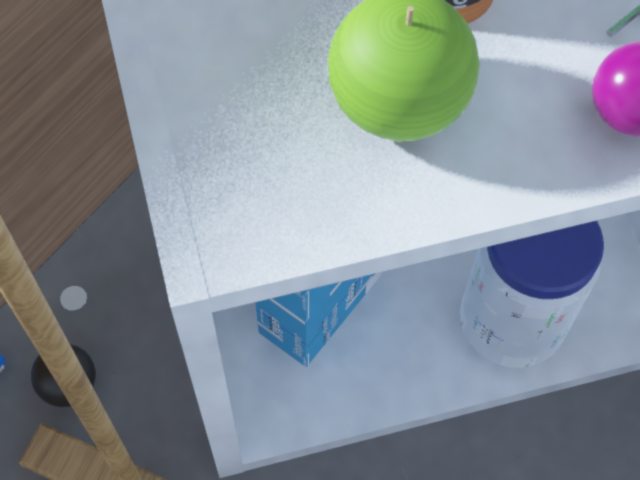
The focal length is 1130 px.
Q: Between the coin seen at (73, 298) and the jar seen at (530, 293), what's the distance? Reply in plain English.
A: The jar seen at (530, 293) lies at a distance from the coin seen at (73, 298) of about 33.1 cm.
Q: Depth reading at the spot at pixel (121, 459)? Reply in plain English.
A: The distance between the lens and the spot at pixel (121, 459) is 65.1 cm.
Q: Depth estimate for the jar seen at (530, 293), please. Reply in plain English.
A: The jar seen at (530, 293) is at a depth of 66.4 cm.
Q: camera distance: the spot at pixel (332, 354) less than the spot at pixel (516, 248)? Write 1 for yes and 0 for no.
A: 0
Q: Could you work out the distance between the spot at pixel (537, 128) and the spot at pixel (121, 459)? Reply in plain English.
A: The straight-line distance between the spot at pixel (537, 128) and the spot at pixel (121, 459) is 30.5 cm.
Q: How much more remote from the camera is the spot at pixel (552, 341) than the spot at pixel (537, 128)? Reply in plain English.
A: Compared with the spot at pixel (537, 128), the spot at pixel (552, 341) is farther from the lens by 20.2 cm.
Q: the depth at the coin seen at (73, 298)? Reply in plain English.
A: From where the picture was taken, the coin seen at (73, 298) is about 80.7 cm away.
